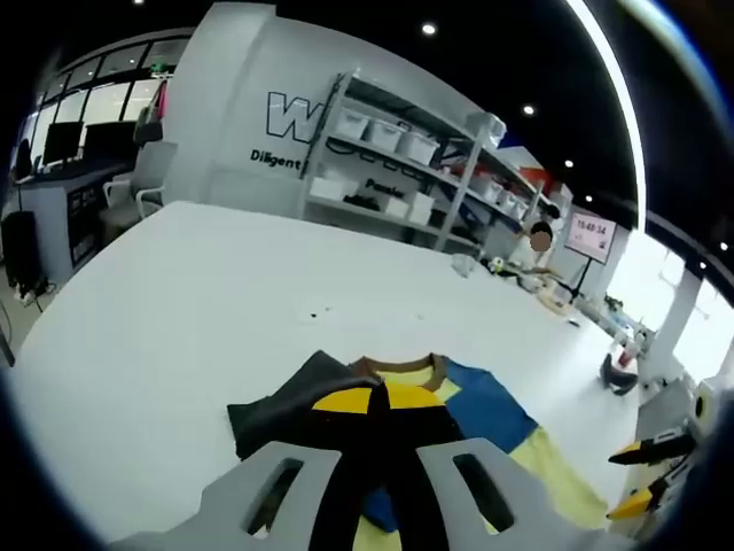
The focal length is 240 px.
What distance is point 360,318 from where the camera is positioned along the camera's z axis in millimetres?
422

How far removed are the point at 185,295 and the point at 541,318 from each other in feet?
3.659

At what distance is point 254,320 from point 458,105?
11.232 feet

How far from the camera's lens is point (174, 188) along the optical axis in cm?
164.9

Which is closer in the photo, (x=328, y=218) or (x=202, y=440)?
(x=202, y=440)

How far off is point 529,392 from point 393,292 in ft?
1.235

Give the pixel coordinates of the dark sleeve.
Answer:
[293,402]

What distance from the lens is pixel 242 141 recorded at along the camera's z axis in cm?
187.0

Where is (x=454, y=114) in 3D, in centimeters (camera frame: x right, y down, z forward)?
(107.8, -210.2, 255.0)

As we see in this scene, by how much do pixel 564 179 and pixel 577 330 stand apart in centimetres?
489.2

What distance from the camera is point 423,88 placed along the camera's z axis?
7.401 feet

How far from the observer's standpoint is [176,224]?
1.607 ft

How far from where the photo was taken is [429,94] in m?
2.314

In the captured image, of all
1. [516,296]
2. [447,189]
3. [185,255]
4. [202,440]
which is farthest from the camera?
[447,189]

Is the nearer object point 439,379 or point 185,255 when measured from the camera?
point 439,379

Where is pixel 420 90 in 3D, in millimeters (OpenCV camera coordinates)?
(572, -2204, 2251)

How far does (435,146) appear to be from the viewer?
77.53 inches

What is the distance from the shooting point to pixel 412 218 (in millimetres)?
2405
